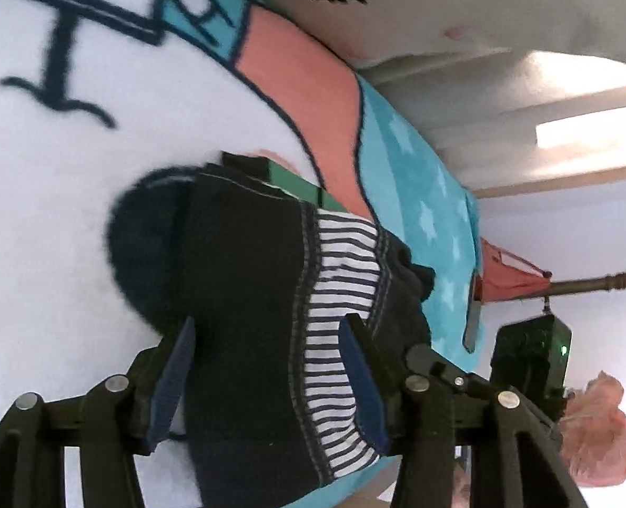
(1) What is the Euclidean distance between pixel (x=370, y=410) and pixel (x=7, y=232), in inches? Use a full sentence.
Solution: Pixel (x=7, y=232) lies at a distance from pixel (x=370, y=410) of about 5.2 inches.
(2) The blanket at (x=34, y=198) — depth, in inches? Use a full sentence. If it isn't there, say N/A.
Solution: The blanket at (x=34, y=198) sits 3.3 inches from the camera.
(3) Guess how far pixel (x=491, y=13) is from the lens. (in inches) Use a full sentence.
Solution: The camera sees pixel (x=491, y=13) at a depth of 5.2 inches.
